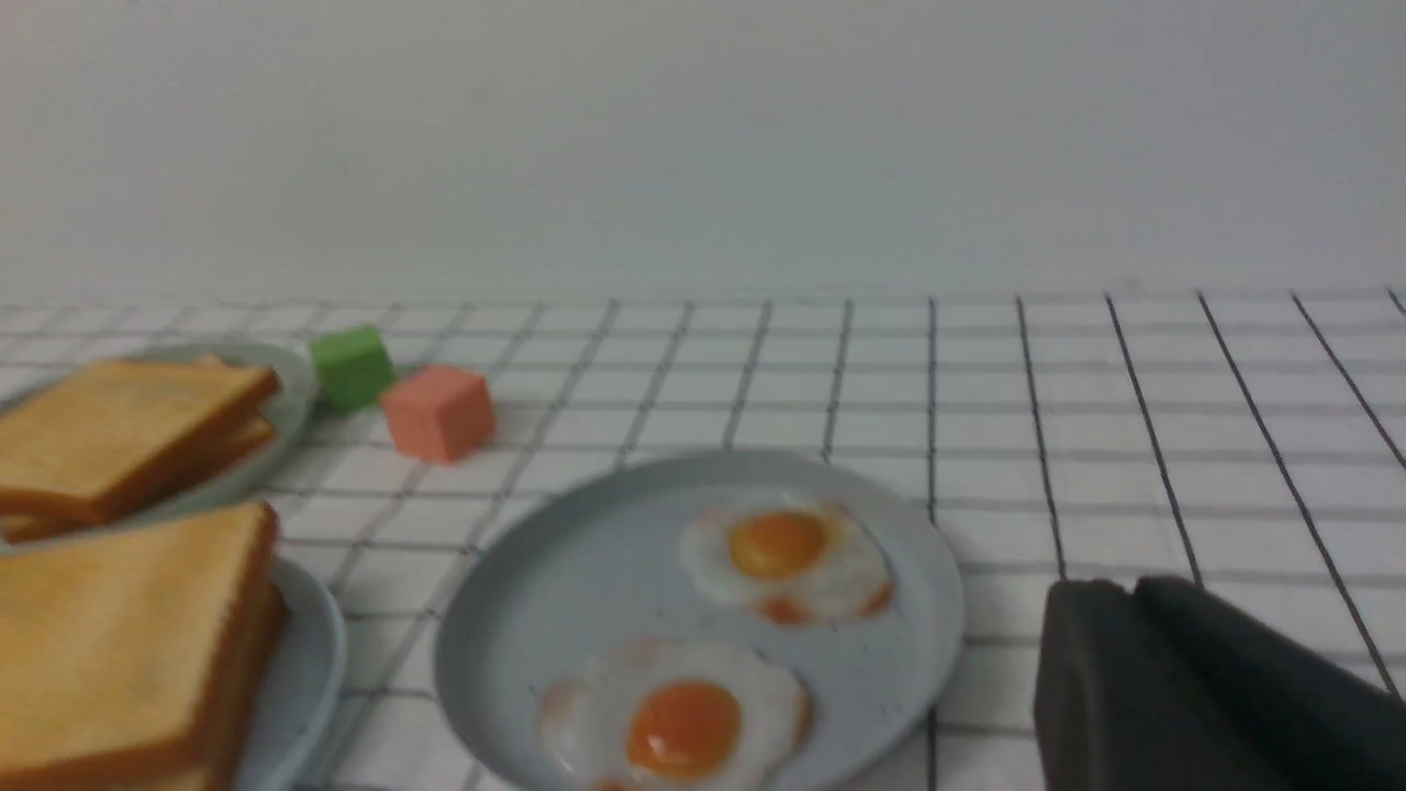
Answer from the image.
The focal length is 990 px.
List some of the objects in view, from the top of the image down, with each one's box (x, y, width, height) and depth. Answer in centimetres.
green block: [309, 326, 88, 88], 52.3 cm
gray plate: [0, 341, 317, 184], 51.2 cm
toasted bread slice: [0, 355, 276, 190], 48.9 cm
toasted bread slice: [0, 361, 278, 163], 46.0 cm
red block: [380, 366, 115, 98], 46.7 cm
gray plate: [435, 452, 529, 339], 39.8 cm
fried egg: [679, 502, 214, 124], 37.7 cm
toasted bread slice: [0, 503, 277, 288], 32.8 cm
gray plate: [234, 558, 113, 233], 35.3 cm
toasted bread slice: [125, 583, 163, 208], 35.8 cm
fried egg: [538, 638, 273, 153], 31.9 cm

